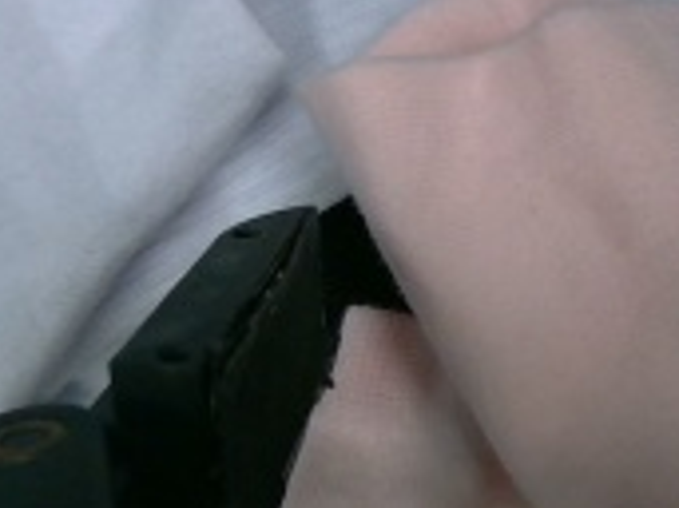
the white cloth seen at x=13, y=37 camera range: 139 mm
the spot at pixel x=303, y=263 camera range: 92 mm
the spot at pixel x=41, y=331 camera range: 139 mm
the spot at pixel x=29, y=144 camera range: 139 mm
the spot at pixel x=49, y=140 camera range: 138 mm
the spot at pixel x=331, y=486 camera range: 119 mm
